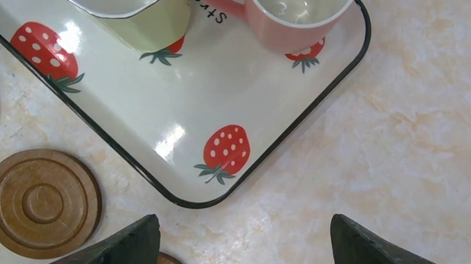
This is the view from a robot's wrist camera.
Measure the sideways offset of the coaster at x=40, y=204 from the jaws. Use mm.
Left by 208 mm.

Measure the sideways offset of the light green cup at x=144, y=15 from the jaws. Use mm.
Left by 68 mm.

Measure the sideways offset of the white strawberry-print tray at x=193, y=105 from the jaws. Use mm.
Left by 56 mm.

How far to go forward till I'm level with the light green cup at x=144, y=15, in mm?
142 mm.

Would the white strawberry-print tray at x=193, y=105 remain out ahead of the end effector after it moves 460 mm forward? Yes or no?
No.

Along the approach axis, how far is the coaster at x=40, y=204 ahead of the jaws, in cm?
11 cm.

